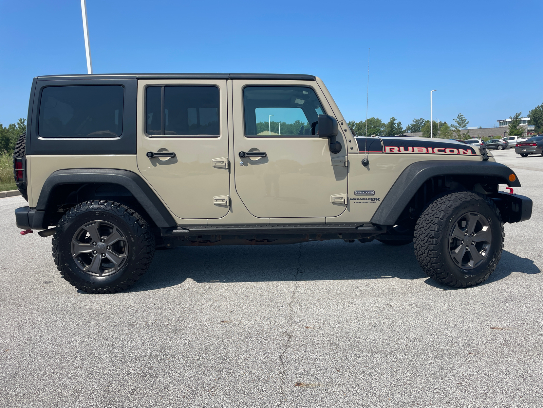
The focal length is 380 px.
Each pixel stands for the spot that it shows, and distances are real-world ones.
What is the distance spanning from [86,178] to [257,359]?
2278 millimetres

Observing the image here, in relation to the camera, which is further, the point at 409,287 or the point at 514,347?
the point at 409,287

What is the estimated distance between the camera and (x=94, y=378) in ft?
7.60

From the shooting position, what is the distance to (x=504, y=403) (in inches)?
78.9

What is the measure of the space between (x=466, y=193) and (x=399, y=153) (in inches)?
29.3

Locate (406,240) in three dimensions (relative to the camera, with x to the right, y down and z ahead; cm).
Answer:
(161, 43, 450)

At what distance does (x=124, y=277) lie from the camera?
11.9 feet

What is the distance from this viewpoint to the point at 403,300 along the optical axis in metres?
3.38

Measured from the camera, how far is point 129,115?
11.8ft

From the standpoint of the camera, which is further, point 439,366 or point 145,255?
point 145,255

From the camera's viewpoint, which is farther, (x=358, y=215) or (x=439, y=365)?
(x=358, y=215)

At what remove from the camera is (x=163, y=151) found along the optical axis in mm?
3576

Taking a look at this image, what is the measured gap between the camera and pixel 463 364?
7.79 feet

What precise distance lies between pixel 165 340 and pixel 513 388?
2.23m

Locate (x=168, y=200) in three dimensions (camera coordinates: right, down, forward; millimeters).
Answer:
(-994, -31, 3650)

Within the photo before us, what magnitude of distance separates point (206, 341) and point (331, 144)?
2.07 meters

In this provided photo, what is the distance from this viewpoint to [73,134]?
359cm

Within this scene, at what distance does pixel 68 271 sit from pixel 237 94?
2.34m

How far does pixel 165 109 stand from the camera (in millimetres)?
3623

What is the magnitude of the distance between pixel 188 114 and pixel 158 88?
1.22 feet

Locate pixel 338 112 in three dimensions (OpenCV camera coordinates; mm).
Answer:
(670, -913, 3760)
